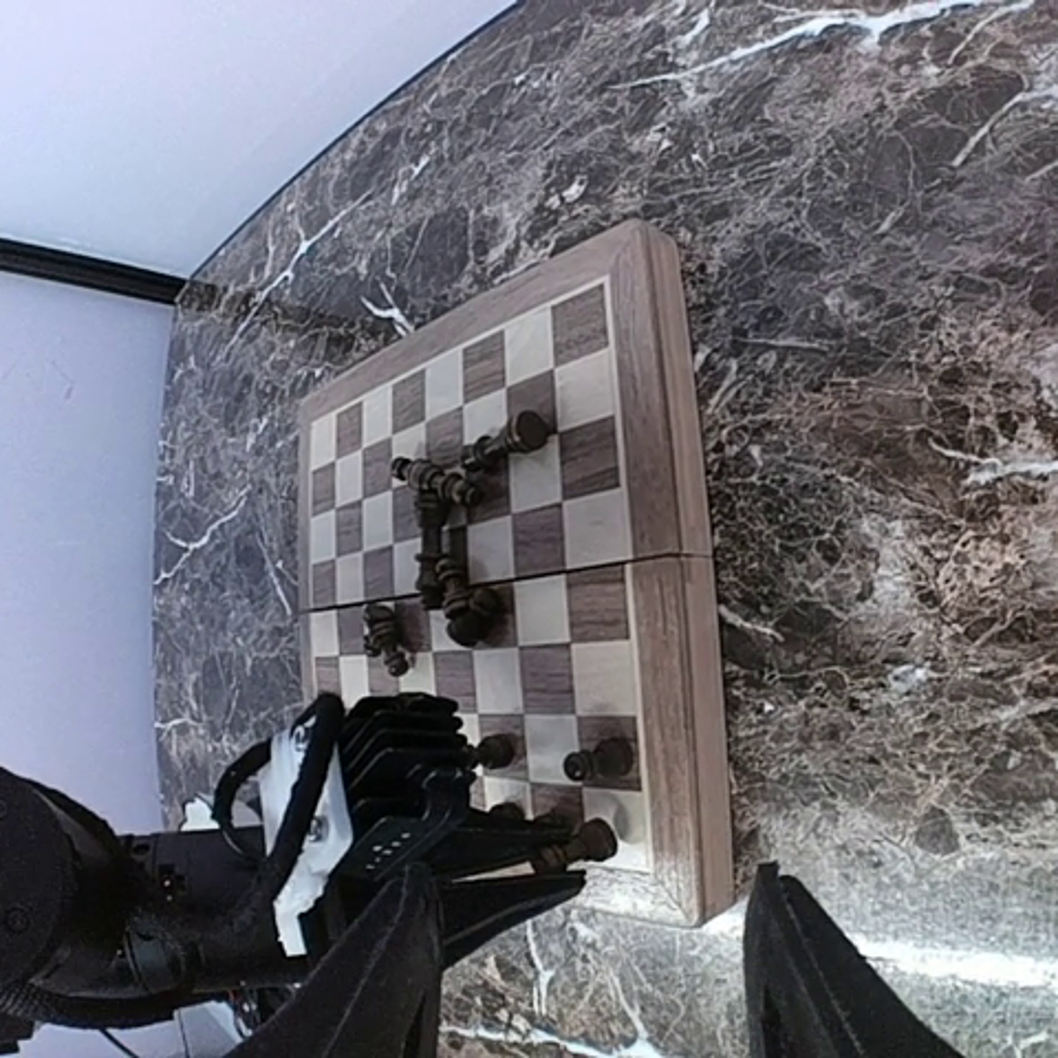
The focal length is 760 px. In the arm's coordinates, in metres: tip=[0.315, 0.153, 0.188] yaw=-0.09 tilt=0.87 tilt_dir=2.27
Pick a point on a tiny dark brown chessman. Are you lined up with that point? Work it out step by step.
Tiny dark brown chessman: pixel (613, 759)
Where the gripper would land if lowered straight down: (937, 734)
Error right in the image ≈ -0.113 m
Error up in the image ≈ -0.011 m
Image right, in the arm's axes = (cos(yaw), sin(yaw)) = (cos(-0.09), sin(-0.09)) = (0.996, -0.090)
Image up, in the arm's axes = (-sin(yaw), cos(yaw)) = (0.090, 0.996)
Move = error right × image right + error up × image up = -0.113 × (0.996, -0.090) + (-0.011) × (0.090, 0.996) = (-0.114, -0.001) m
Goal = tip + move = (0.315, 0.153) + (-0.114, -0.001) = (0.201, 0.152) m
Distance to move = √((-0.114)² + (-0.001)²) = 0.114 m
Lined up (within 0.02 m)? 0.114 ≥ 0.02, so no
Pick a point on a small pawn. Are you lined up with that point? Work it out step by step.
Small pawn: pixel (525, 435)
Where the gripper would land if lowered straight down: (937, 734)
Error right in the image ≈ -0.156 m
Error up in the image ≈ 0.118 m
Image right, in the arm's axes = (cos(yaw), sin(yaw)) = (cos(-0.09), sin(-0.09)) = (0.996, -0.090)
Image up, in the arm's axes = (-sin(yaw), cos(yaw)) = (0.090, 0.996)
Move = error right × image right + error up × image up = -0.156 × (0.996, -0.090) + 0.118 × (0.090, 0.996) = (-0.145, 0.132) m
Goal = tip + move = (0.315, 0.153) + (-0.145, 0.132) = (0.170, 0.285) m
Distance to move = √((-0.145)² + 0.132²) = 0.196 m
Lined up (within 0.02 m)? 0.196 ≥ 0.02, so no
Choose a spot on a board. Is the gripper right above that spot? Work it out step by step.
Board: pixel (589, 527)
Where the gripper would land if lowered straight down: (937, 734)
Error right in the image ≈ -0.131 m
Error up in the image ≈ 0.078 m
Image right, in the arm's axes = (cos(yaw), sin(yaw)) = (cos(-0.09), sin(-0.09)) = (0.996, -0.090)
Image up, in the arm's axes = (-sin(yaw), cos(yaw)) = (0.090, 0.996)
Move = error right × image right + error up × image up = -0.131 × (0.996, -0.090) + 0.078 × (0.090, 0.996) = (-0.123, 0.089) m
Goal = tip + move = (0.315, 0.153) + (-0.123, 0.089) = (0.192, 0.242) m
Distance to move = √((-0.123)² + 0.089²) = 0.152 m
Lined up (within 0.02 m)? 0.152 ≥ 0.02, so no
